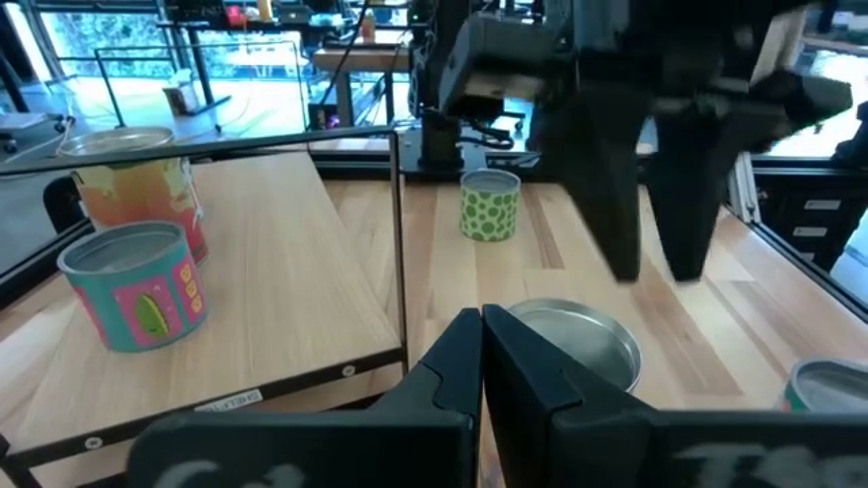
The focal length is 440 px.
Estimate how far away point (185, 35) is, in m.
3.399
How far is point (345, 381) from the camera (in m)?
0.290
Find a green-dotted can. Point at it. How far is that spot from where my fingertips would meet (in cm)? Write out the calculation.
Where the fingertips would meet: pixel (479, 325), depth ≈ 11.0 cm
Green-dotted can: pixel (490, 185), depth ≈ 46.9 cm
Forward = object depth - fingertip depth = 46.9 - 11.0 = 35.9 cm
Right of the fingertips ≈ 4.5 cm
Down from the fingertips ≈ -8.6 cm
Distance = √(forward² + right² + down²) = √(35.9² + 4.5² + (-8.6)²) = 37.2 cm
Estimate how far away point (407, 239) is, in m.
0.471
